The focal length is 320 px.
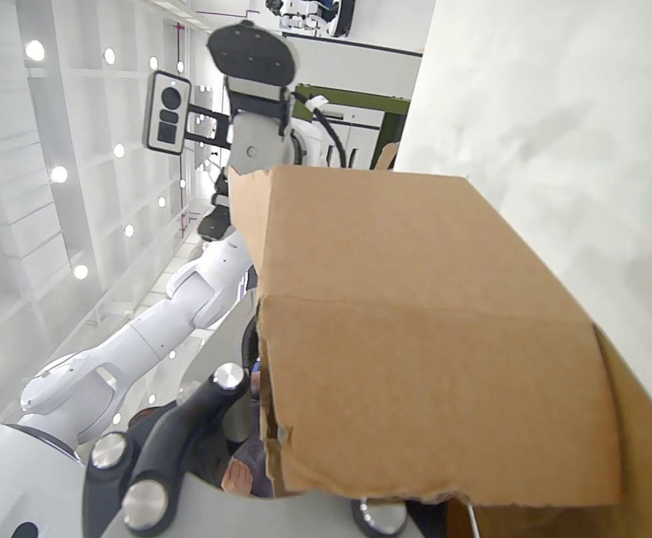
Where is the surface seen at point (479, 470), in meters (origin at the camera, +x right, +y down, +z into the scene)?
(0.028, 0.036, 0.057)

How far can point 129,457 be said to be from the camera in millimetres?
61

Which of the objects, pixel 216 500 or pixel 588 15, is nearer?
pixel 216 500

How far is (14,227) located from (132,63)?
346.5 cm

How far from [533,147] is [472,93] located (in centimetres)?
11.9

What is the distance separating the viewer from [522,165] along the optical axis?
25.7 centimetres

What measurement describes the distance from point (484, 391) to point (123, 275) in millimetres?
6687

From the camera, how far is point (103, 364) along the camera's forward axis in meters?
0.443

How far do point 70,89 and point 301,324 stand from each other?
582.5 cm

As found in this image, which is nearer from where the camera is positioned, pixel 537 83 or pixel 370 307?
pixel 370 307

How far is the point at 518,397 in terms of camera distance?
65 mm

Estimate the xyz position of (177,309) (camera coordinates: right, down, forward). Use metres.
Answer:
(-0.257, 0.070, 0.507)

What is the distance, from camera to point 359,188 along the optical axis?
0.115 metres

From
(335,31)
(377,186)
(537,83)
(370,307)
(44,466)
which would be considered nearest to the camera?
(370,307)

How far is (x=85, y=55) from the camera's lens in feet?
13.439

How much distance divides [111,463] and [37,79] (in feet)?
19.382

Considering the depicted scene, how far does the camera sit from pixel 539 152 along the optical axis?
242 millimetres

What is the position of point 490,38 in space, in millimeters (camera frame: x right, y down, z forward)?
(152, -213, 309)

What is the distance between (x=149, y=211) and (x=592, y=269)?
281.88 inches

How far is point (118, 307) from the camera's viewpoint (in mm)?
5256

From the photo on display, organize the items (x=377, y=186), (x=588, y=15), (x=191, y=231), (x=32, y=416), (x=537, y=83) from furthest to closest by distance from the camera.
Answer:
(x=191, y=231)
(x=32, y=416)
(x=537, y=83)
(x=588, y=15)
(x=377, y=186)

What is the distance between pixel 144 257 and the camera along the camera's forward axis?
6.002 m

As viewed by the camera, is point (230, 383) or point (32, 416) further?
point (32, 416)
